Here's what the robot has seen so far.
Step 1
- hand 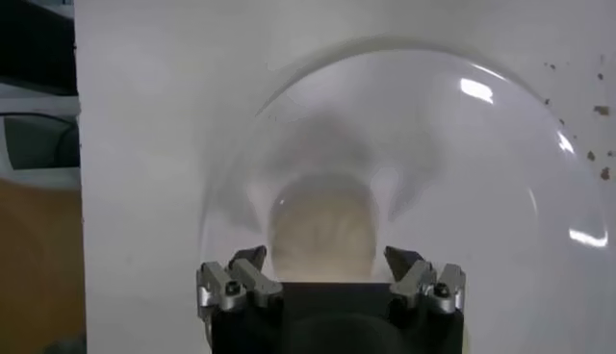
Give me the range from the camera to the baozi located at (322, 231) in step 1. About 0.251 metres
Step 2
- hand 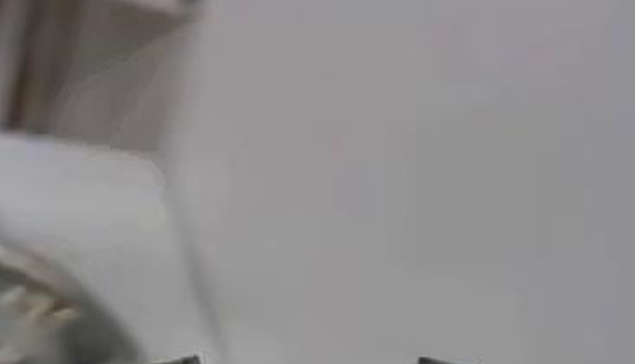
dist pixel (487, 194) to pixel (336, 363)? About 0.207 metres
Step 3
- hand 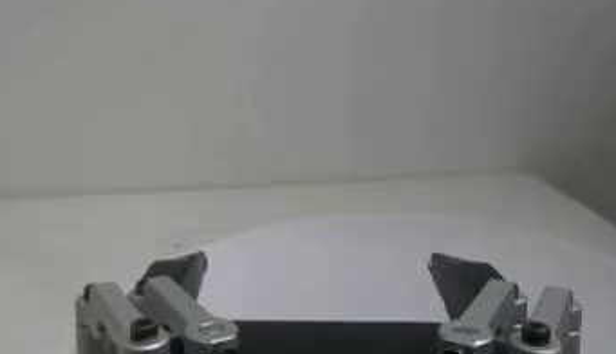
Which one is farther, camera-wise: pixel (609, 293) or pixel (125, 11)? Pixel (125, 11)
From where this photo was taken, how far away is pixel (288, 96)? About 0.624 metres
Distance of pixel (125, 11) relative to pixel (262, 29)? About 0.141 metres
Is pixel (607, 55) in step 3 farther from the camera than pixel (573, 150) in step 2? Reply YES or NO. YES
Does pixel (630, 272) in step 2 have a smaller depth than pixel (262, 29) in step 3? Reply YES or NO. YES
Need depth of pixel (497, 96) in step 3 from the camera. About 0.644 metres
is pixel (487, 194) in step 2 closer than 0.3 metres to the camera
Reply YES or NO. NO
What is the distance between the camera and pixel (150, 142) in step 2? About 0.910 metres
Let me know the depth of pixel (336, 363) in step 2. About 0.494 metres
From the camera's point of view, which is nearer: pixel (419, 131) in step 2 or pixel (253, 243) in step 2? Pixel (419, 131) in step 2
